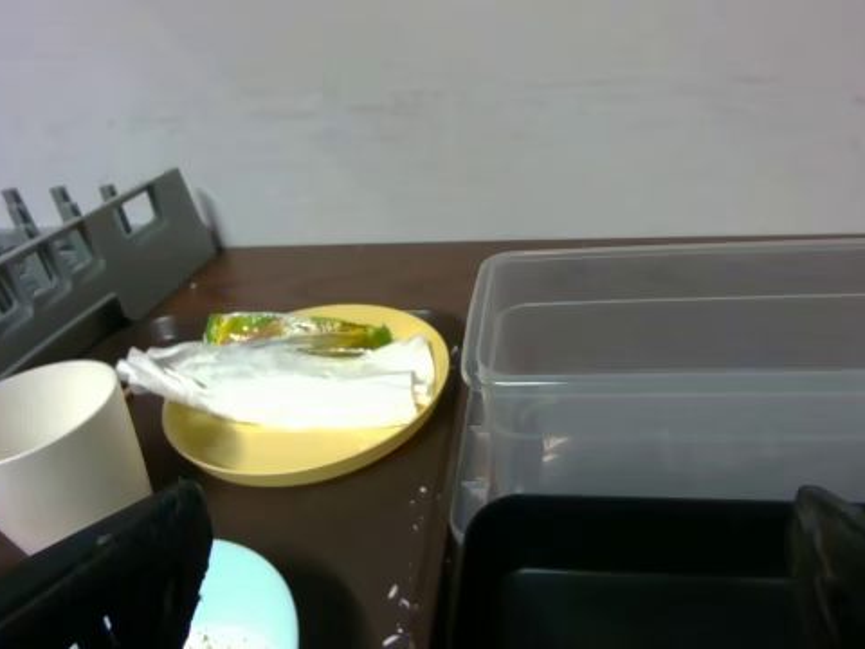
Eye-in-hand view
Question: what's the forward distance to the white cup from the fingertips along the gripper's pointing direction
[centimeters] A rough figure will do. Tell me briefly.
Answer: The white cup is 13 centimeters ahead.

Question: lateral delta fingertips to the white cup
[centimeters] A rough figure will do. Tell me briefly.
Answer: Looks like 19 centimeters to the left.

